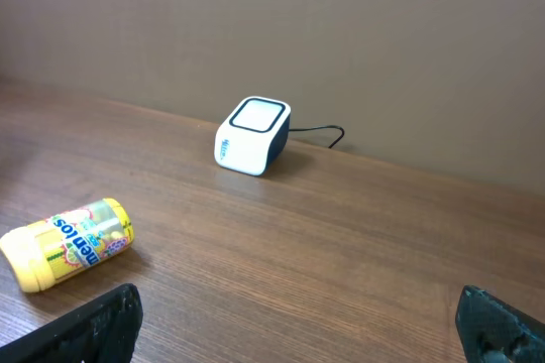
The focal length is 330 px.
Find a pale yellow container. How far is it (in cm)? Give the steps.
Position in the image: (55, 247)
Opposite edges: (55, 215), (82, 270)
Span in pixels = √((82 - 55)² + (270 - 215)²) = 61 px
True span ≈ 5.5 cm
Depth = focal length × true span / span in pixels = 330 × 5.5 / 61 = 29.8 cm
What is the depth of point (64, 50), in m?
0.74
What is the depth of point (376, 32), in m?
0.53
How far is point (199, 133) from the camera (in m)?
0.63
